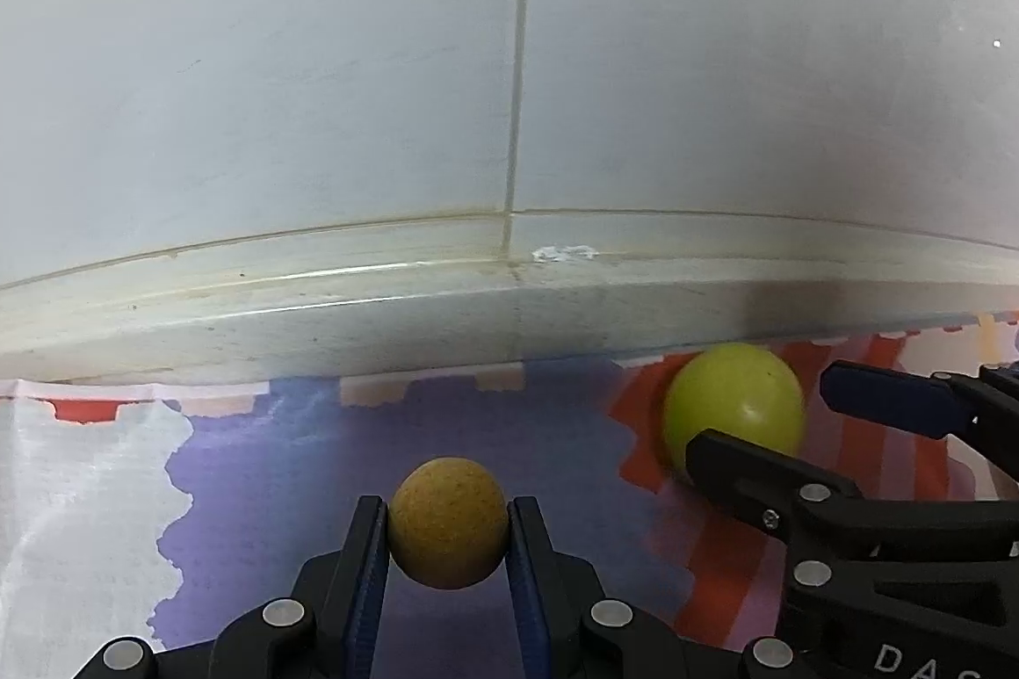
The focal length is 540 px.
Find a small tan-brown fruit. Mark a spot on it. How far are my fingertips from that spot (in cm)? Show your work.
Where the fingertips would meet: pixel (445, 516), depth ≈ 13.1 cm
Small tan-brown fruit: pixel (450, 506), depth ≈ 10.4 cm
Ahead = object depth - fingertip depth = 10.4 - 13.1 = -2.7 cm
Right of the fingertips ≈ 0.1 cm
Down from the fingertips ≈ -0.9 cm
Straight-line distance = sqrt(ahead^2 + right^2 + down^2) = sqrt((-2.7)^2 + 0.1^2 + (-0.9)^2) = 2.8 cm
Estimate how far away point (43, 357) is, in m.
0.15
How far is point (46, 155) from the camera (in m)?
0.12
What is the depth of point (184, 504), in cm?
15.6
